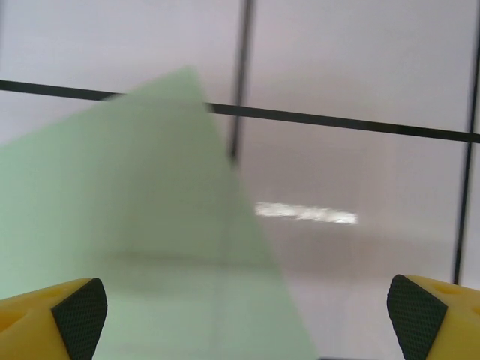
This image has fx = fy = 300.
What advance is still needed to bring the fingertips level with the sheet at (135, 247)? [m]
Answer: 0.026
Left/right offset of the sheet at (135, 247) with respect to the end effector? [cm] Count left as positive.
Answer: +4.4
